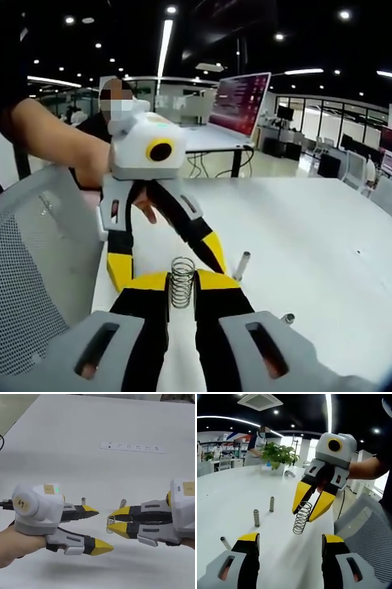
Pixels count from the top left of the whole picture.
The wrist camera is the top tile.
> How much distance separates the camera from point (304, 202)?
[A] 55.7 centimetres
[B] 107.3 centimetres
A
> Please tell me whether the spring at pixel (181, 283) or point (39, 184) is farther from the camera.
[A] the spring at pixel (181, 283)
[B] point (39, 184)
B
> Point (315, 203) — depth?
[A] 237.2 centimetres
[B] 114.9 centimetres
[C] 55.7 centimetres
C
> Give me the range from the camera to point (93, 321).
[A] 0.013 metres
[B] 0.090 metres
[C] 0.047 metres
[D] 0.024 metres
C
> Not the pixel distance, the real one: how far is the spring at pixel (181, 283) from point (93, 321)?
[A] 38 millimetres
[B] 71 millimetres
B
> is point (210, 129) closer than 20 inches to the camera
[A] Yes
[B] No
B
